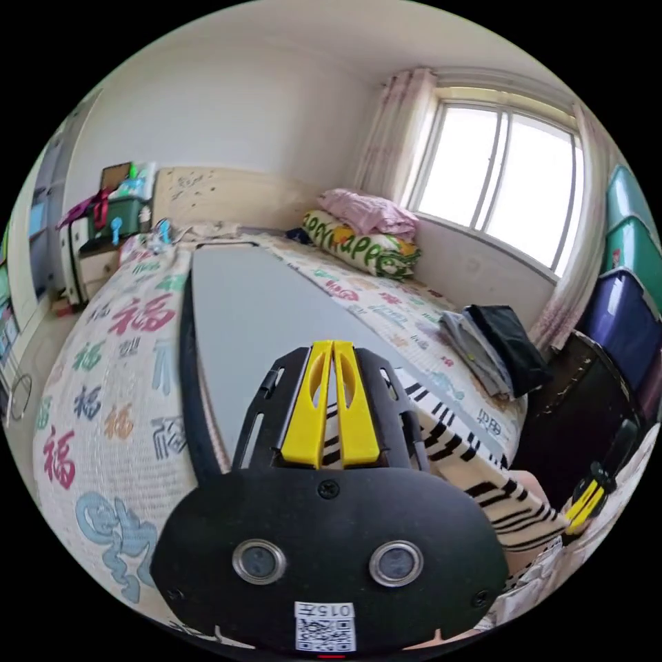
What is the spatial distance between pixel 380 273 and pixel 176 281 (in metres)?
1.268

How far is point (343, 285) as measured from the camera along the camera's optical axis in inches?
37.40

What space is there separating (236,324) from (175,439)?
1.016 ft

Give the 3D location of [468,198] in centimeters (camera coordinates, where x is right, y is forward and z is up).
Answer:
(122.7, 122.8, 125.8)

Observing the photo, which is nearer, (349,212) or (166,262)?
(166,262)

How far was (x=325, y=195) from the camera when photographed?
1522mm

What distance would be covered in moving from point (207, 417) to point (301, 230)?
6.226ft

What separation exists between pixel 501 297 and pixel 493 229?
629mm

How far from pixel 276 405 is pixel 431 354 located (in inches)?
25.35

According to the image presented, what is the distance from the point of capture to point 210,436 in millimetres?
229

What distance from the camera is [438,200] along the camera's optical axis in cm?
148.0

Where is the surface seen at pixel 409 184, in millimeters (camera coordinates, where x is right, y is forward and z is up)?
(744, 1454, 1493)

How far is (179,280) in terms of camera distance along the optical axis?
1.979ft

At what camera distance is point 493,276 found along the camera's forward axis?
1092 millimetres

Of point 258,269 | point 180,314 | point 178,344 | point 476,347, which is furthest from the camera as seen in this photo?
point 258,269

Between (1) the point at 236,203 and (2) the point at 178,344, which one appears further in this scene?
(1) the point at 236,203

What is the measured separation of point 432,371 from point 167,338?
0.720m

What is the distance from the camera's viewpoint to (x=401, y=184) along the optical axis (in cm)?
142.6

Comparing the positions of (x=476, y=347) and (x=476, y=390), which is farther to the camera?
(x=476, y=347)

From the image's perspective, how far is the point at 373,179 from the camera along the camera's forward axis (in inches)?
63.07

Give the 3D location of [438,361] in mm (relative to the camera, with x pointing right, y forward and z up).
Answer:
(347, 586, -81)

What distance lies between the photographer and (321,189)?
1841mm

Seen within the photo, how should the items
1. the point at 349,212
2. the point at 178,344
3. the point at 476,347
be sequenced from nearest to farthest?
the point at 178,344 → the point at 476,347 → the point at 349,212
